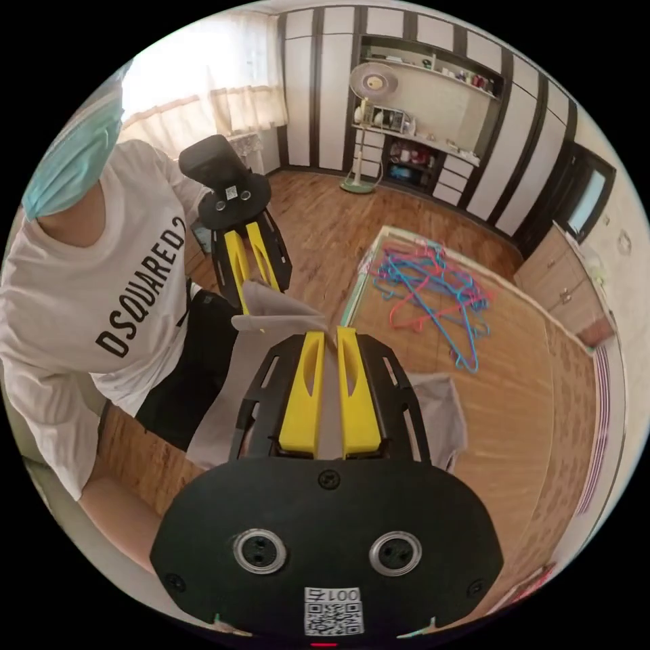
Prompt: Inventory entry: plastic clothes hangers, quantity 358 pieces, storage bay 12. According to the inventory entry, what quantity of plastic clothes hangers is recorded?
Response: The recorded quantity of plastic clothes hangers is 358 pieces.

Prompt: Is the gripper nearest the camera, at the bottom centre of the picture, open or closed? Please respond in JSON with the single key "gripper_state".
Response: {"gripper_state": "closed"}

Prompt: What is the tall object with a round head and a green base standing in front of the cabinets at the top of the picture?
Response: A standing electric fan

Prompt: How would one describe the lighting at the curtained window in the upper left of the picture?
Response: Bright and overexposed

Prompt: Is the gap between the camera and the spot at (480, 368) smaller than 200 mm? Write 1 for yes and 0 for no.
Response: 0

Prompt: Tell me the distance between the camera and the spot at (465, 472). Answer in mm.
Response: I'd say 365 mm.

